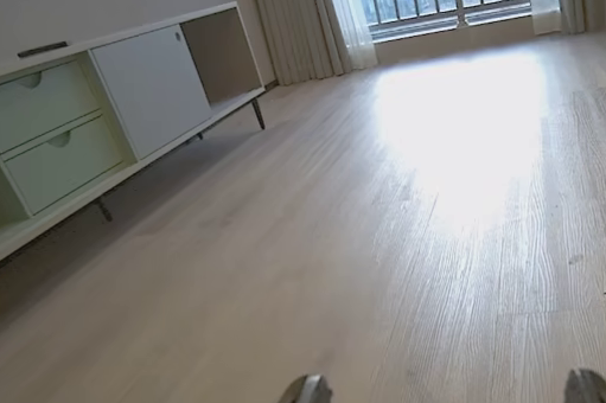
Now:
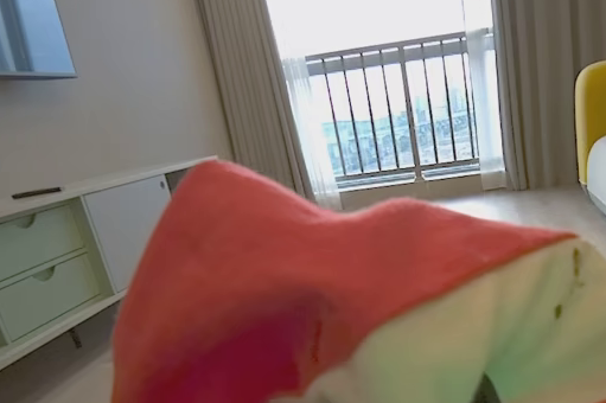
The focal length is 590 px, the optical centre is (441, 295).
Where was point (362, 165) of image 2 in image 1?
[398, 11]
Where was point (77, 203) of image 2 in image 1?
[85, 58]
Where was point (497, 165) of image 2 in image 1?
[551, 4]
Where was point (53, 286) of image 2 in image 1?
[71, 152]
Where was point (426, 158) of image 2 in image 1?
out of view
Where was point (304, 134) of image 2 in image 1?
out of view
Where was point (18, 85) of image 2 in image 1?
out of view
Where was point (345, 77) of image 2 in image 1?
out of view
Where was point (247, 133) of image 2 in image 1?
out of view
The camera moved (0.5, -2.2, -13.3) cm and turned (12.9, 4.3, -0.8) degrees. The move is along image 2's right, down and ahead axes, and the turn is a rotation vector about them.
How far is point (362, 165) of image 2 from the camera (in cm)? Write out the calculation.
In image 1: (398, 11)
Lens distortion: small
Corrected for the turn = (398, 11) rotated by (-12.9, -4.3, 0.8) degrees = (361, 159)
Shift in y = 159 - 165 = -6 px, too small to triangulate
Depth: about 372.2 cm
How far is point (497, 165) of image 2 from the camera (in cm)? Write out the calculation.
In image 1: (551, 4)
Lens distortion: small
Corrected for the turn = (551, 4) rotated by (-12.9, -4.3, 0.8) degrees = (502, 158)
Shift in y = 158 - 165 = -7 px, too small to triangulate
Depth: about 360.5 cm
